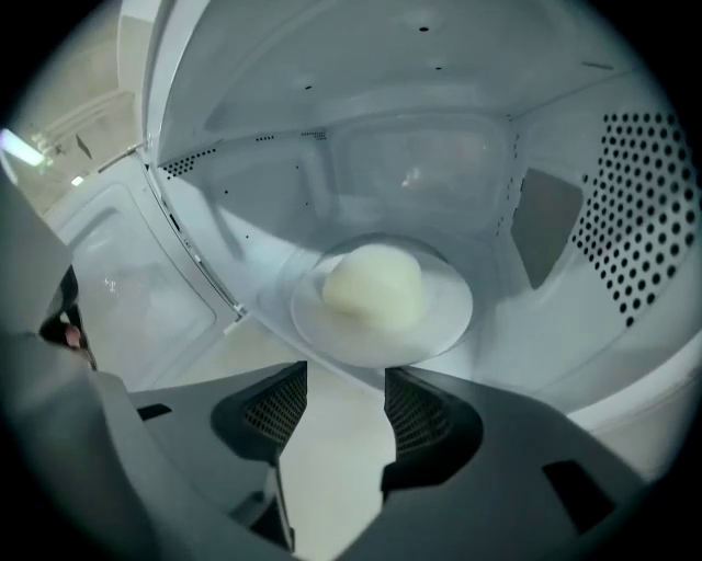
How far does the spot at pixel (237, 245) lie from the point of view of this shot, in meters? 0.19 m
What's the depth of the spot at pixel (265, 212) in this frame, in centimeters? 21 cm
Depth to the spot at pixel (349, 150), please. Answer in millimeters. 244 mm
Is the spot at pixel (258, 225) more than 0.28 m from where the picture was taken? no
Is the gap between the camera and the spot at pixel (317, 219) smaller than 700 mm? yes
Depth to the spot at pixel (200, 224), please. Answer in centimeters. 14 cm
